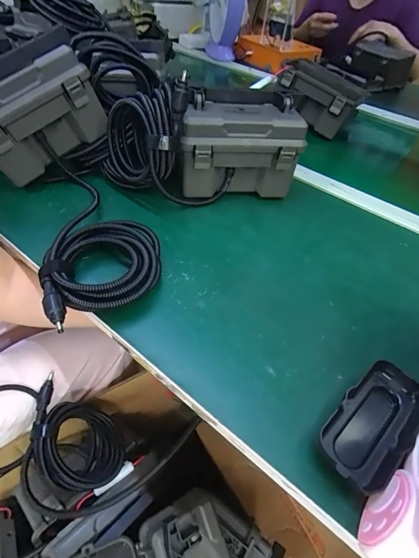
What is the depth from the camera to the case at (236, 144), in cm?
45.1
